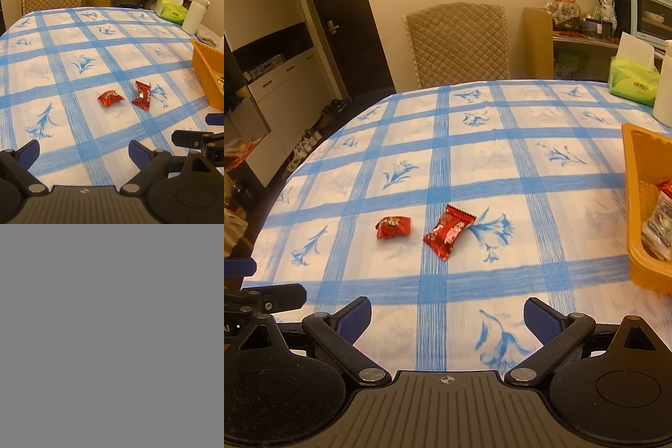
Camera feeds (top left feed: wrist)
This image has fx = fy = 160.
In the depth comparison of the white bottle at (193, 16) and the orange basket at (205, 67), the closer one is the orange basket.
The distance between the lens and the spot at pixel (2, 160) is 71 mm.
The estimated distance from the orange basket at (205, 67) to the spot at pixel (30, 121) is 393 mm.
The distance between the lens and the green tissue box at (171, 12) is 574 mm.
